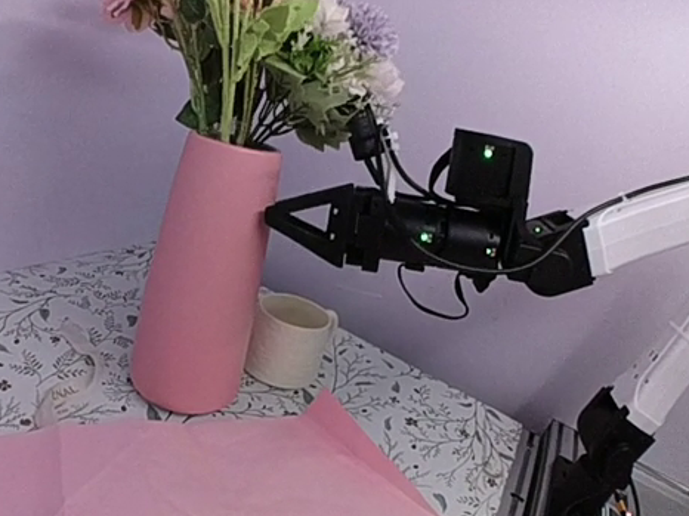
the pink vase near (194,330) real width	10.0 cm
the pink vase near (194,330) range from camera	45.8 cm
